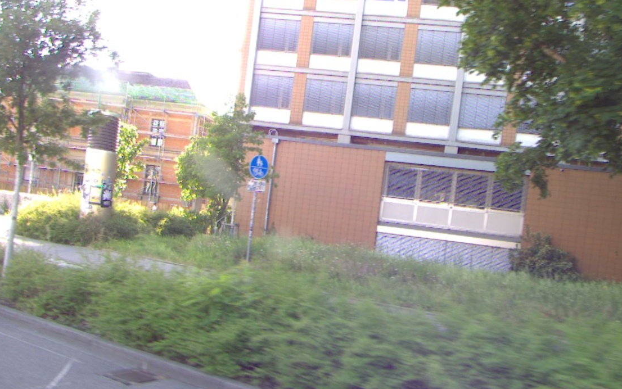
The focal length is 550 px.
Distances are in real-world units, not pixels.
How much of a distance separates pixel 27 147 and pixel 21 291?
103 inches

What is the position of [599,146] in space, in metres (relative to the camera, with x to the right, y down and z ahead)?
(5.14, -0.82, 9.70)

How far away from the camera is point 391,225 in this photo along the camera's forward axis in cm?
2305

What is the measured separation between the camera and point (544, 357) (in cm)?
428

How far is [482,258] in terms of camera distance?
21856mm

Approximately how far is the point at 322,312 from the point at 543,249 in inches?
674

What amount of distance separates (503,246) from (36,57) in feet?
59.3

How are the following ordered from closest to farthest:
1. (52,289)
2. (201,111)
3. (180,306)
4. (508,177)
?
1. (180,306)
2. (52,289)
3. (508,177)
4. (201,111)

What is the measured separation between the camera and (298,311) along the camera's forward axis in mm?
5657

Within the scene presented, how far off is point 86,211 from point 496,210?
15120 mm

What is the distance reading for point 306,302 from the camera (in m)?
5.38

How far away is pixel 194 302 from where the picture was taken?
5.88 meters

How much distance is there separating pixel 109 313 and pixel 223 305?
2302 millimetres

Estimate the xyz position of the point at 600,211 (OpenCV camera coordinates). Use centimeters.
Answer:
(1117, 61, 2073)

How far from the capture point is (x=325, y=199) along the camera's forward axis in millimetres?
23680

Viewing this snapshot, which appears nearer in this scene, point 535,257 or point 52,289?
point 52,289

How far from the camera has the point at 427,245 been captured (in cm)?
2250

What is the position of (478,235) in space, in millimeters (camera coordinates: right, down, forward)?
(6814, 1610, 22083)

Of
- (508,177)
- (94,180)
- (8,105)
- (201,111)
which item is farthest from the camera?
(201,111)

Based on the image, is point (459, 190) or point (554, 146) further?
point (459, 190)

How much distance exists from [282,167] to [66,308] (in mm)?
17398

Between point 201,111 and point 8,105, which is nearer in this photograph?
point 8,105

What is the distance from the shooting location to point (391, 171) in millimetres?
23388
